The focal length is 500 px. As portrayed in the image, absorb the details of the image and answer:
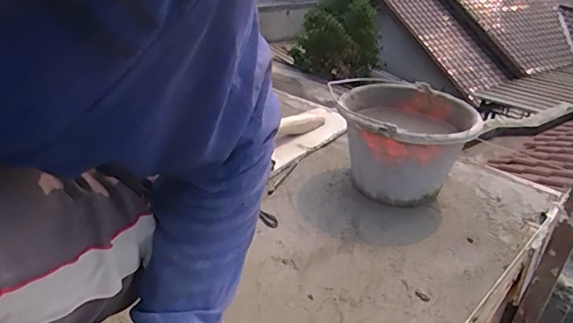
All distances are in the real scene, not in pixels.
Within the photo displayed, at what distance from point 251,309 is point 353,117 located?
34.7 cm

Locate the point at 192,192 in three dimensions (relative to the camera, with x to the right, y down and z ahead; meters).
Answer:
(-0.075, 0.025, 0.397)

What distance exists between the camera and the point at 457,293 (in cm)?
68.9

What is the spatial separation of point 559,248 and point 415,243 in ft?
0.881

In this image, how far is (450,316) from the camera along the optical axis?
2.139 feet

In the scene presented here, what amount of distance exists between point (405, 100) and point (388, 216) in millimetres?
230

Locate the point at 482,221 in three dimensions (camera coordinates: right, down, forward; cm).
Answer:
(33.5, 10.2, 85.6)

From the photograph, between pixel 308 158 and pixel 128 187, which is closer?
pixel 128 187

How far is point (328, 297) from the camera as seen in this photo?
2.207 ft

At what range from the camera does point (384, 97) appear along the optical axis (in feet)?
3.111

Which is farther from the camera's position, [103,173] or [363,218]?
[363,218]

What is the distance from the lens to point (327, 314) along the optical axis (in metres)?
0.650

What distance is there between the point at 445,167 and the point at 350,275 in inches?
9.98

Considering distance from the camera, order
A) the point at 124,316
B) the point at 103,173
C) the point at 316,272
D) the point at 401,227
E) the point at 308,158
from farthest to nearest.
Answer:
the point at 308,158 > the point at 401,227 > the point at 316,272 > the point at 124,316 > the point at 103,173

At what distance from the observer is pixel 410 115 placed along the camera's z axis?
0.921 m

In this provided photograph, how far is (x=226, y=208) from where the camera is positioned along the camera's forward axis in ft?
1.292

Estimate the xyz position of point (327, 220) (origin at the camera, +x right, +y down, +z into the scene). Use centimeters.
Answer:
(6.8, 9.7, 82.0)

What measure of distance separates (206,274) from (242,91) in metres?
0.179

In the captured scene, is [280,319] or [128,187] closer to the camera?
[128,187]

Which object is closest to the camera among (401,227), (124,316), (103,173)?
(103,173)

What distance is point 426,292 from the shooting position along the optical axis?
689mm

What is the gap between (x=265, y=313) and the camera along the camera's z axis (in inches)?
25.43

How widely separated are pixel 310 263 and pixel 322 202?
16.0 cm
